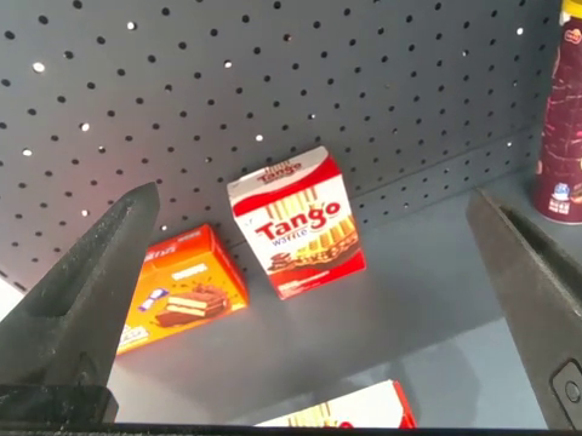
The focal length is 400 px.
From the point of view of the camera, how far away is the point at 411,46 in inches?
12.76

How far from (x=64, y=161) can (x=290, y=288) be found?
0.216m

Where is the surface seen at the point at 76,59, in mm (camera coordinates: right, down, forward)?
(-136, -101, 254)

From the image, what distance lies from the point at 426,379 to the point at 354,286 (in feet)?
0.356

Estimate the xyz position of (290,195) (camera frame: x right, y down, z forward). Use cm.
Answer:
(0.0, -1.7, 30.7)

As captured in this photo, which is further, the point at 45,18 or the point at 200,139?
the point at 200,139

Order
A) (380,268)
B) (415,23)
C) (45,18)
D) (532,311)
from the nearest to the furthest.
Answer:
(532,311) < (45,18) < (415,23) < (380,268)

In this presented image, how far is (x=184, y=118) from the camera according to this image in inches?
11.74

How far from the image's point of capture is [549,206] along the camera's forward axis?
38.3 cm

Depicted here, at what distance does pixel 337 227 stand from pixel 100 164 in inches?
7.69

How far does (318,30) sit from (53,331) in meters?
0.275

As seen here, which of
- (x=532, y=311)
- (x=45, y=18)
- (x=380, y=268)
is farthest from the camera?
(x=380, y=268)

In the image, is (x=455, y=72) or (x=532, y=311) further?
(x=455, y=72)

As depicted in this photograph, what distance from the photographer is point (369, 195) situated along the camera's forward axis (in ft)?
1.320

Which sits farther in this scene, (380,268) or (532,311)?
(380,268)

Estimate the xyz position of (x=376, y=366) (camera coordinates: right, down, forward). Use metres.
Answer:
(0.072, 0.125, 0.336)

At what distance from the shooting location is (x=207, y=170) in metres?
0.331

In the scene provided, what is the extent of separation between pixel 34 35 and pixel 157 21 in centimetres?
7.3

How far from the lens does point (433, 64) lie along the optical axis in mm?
337

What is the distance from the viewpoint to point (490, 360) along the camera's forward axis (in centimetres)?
31.8

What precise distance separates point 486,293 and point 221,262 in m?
0.237

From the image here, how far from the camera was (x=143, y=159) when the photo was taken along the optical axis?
0.309 m

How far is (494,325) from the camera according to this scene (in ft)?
1.108
